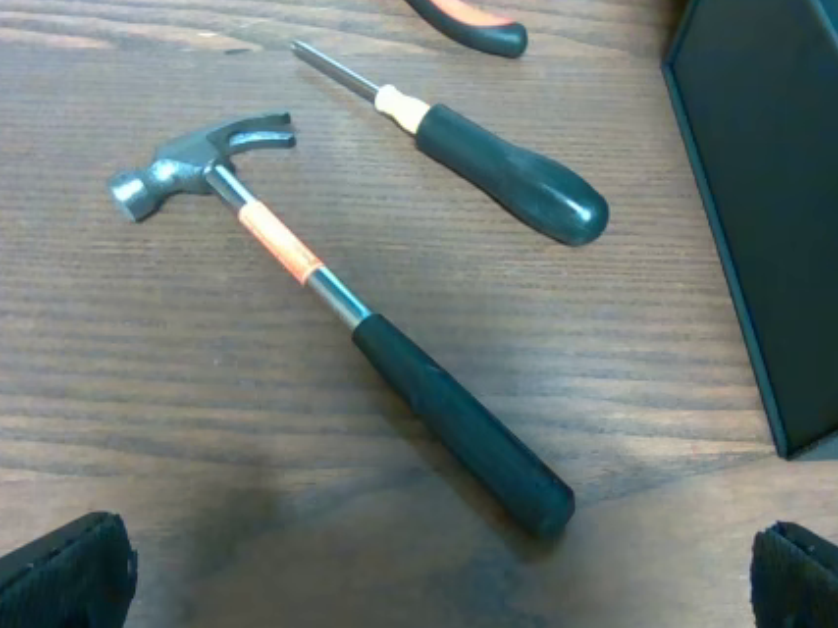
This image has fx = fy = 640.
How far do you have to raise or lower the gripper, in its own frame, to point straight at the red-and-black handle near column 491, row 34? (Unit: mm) 66mm up
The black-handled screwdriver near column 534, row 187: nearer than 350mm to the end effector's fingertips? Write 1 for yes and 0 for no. 1
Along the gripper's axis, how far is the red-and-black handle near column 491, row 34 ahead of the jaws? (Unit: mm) 222mm
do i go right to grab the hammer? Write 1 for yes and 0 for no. 0
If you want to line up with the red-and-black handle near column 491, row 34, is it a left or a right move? right
